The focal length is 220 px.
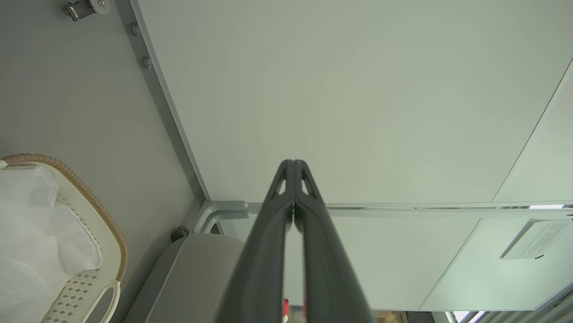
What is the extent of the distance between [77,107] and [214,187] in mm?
496

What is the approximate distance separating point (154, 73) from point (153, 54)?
113mm

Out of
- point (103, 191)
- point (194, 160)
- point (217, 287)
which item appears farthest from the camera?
point (194, 160)

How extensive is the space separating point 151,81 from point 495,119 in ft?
3.416

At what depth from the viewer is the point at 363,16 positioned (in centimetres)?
50.6

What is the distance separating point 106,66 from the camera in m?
0.523

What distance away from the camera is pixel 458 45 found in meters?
0.512

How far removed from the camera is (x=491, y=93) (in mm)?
562

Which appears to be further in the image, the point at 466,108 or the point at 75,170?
the point at 466,108

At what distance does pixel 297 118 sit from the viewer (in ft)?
2.206

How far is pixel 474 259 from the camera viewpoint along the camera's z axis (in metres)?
0.940

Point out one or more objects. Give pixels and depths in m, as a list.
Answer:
- basket (107, 224): 0.376 m

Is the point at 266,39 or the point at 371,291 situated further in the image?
the point at 371,291

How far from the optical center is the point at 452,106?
1.953ft

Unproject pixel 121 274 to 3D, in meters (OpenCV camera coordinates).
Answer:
(-0.320, 0.232, 0.406)

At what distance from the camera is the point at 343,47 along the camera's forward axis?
1.802ft

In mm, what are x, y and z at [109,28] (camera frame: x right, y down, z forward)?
(-451, -320, 527)

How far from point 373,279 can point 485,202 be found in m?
0.640
